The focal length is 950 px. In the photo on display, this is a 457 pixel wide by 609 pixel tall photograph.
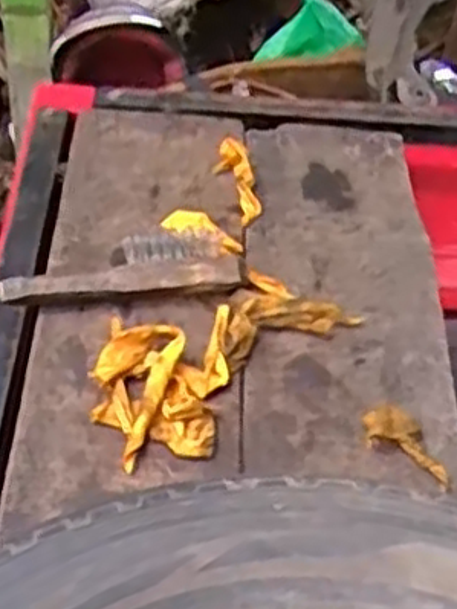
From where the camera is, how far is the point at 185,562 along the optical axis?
1.477 ft

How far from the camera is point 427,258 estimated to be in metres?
0.88

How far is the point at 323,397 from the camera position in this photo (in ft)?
2.45

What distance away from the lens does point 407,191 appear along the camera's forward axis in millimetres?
951

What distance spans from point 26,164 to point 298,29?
0.67 metres

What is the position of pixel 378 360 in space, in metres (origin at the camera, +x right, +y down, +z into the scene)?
(0.123, 0.048, 0.782)

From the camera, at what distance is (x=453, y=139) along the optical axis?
1.17 m

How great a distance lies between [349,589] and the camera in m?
0.45

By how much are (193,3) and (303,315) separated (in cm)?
118.5

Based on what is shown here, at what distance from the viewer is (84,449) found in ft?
2.29

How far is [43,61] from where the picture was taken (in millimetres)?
1674

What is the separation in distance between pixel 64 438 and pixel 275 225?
0.989 ft

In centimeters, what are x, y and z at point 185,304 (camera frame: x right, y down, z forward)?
(-3.6, 0.2, 80.3)

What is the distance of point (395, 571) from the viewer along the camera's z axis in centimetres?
45.7

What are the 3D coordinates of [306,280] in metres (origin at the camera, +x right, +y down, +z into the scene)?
(0.068, -0.019, 0.845)
